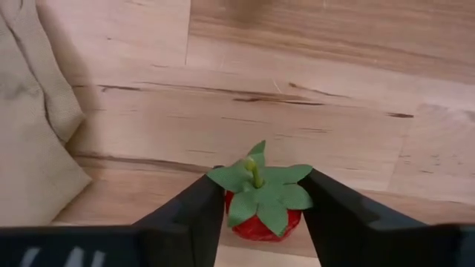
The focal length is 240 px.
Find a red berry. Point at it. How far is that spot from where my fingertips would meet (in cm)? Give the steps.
Where the fingertips would meet: at (265, 175), depth ~ 10.9 cm
Red berry: at (259, 204), depth ~ 8.4 cm
Forward = object depth - fingertip depth = 8.4 - 10.9 = -2.5 cm
Right of the fingertips ~ -0.4 cm
Down from the fingertips ~ 0.6 cm
Distance = sqrt(forward**2 + right**2 + down**2) = sqrt((-2.5)**2 + (-0.4)**2 + 0.6**2) = 2.6 cm
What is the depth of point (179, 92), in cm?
10.9
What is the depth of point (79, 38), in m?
0.099
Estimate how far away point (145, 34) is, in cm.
10.0
